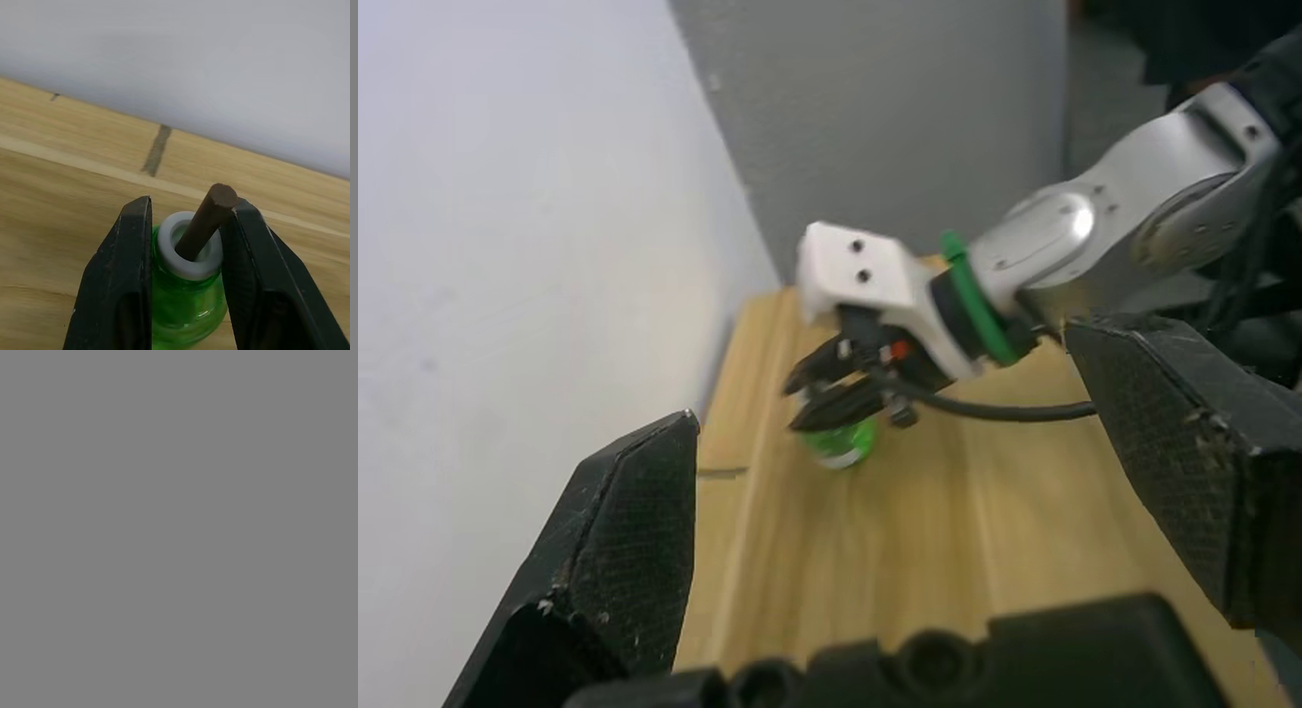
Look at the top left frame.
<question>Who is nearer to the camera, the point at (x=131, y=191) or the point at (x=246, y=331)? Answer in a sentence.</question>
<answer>Between the point at (x=246, y=331) and the point at (x=131, y=191), the nearer to the camera turns out to be the point at (x=246, y=331).</answer>
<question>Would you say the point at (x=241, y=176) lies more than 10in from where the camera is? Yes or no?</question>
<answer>No</answer>
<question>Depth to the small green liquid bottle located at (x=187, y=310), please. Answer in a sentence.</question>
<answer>The z-distance from the camera to the small green liquid bottle located at (x=187, y=310) is 3.3in.</answer>
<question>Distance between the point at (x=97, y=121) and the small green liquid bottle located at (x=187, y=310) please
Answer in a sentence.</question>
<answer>A straight line from the point at (x=97, y=121) to the small green liquid bottle located at (x=187, y=310) would be 5.8in long.</answer>
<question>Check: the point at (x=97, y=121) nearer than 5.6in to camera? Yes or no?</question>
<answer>No</answer>
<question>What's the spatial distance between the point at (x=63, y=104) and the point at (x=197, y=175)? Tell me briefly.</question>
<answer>Straight-line distance, the point at (x=63, y=104) to the point at (x=197, y=175): 4.1in.</answer>
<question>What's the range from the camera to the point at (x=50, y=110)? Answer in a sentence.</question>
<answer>The distance between the lens and the point at (x=50, y=110) is 7.3in.</answer>
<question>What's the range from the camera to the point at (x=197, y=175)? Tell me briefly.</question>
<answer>The camera depth at the point at (x=197, y=175) is 7.8in.</answer>
